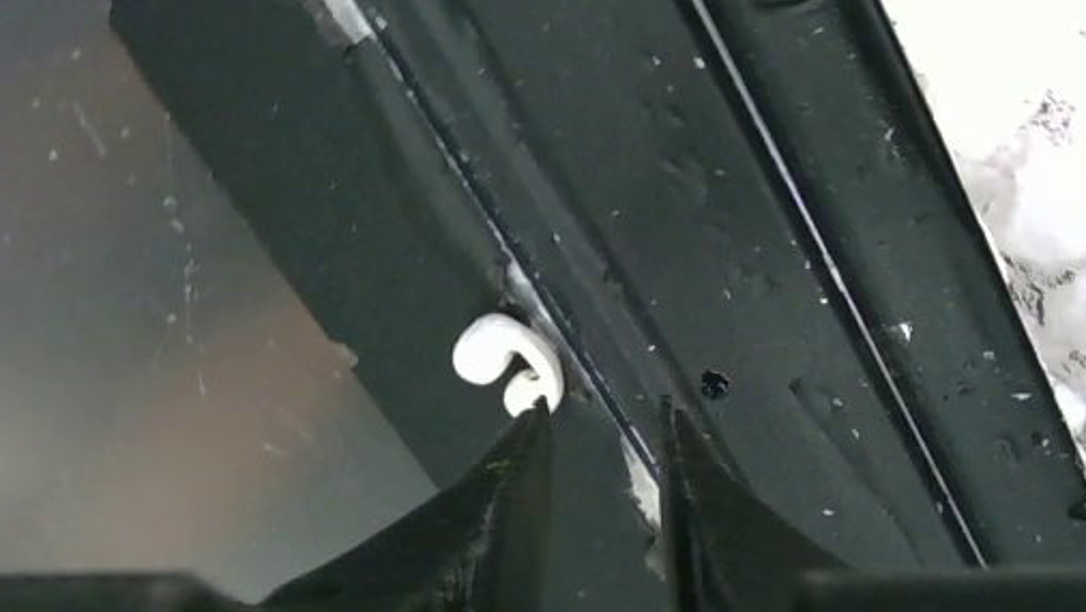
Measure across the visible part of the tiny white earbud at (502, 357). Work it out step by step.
Physical size ≈ 2.8 cm
Edge pixels: (466, 331), (560, 400)
Size in the image = √((560 − 466)² + (400 − 331)²) = 117 px
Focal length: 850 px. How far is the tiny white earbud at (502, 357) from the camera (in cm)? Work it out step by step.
Distance = focal length × physical size ÷ size in the image = 850 × 2.8 ÷ 117 = 20.3 cm
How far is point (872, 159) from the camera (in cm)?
16.7
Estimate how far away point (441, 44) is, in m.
0.18
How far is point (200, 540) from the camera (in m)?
0.28
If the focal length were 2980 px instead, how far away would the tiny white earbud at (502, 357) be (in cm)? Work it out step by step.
Distance = focal length × physical size ÷ size in the image = 2980 × 2.8 ÷ 117 = 71.3 cm
